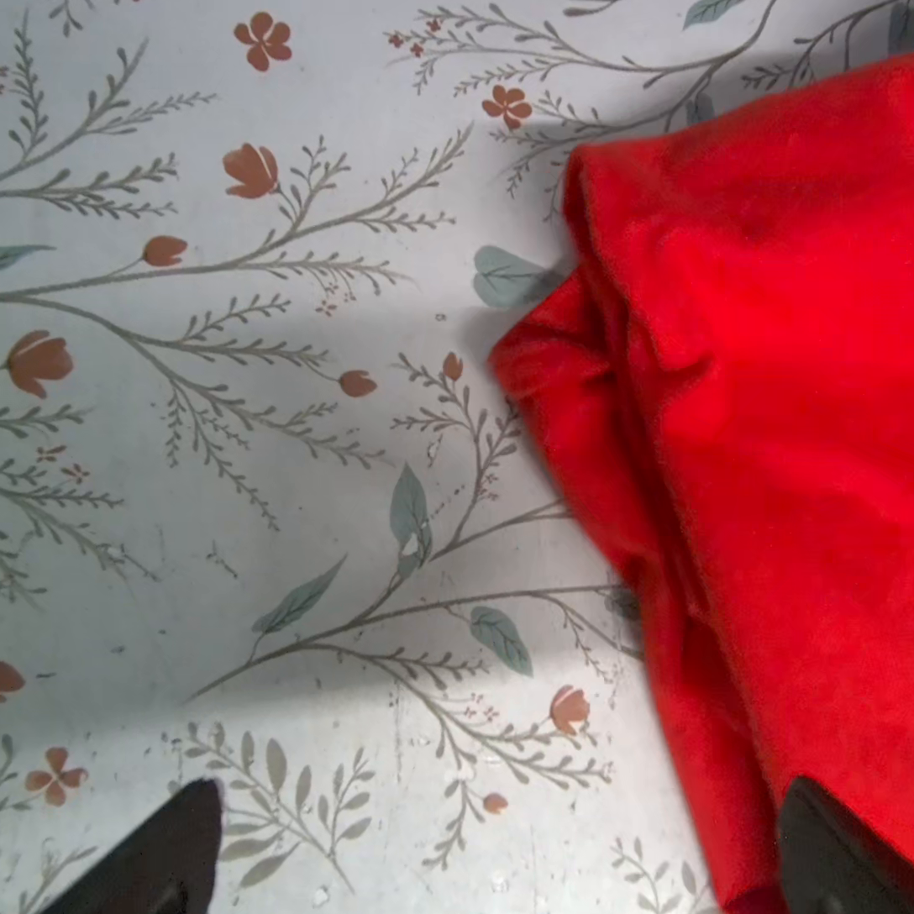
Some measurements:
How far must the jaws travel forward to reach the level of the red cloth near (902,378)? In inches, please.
3 inches
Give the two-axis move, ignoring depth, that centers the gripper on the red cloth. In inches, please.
4 inches to the right; 2 inches up
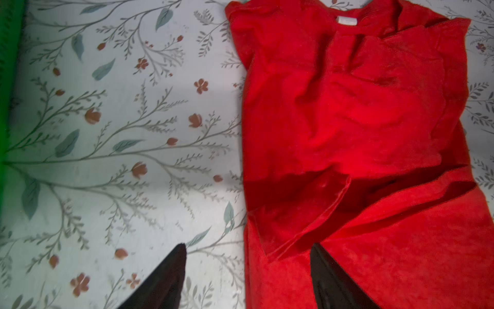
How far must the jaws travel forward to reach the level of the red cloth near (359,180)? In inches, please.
4 inches
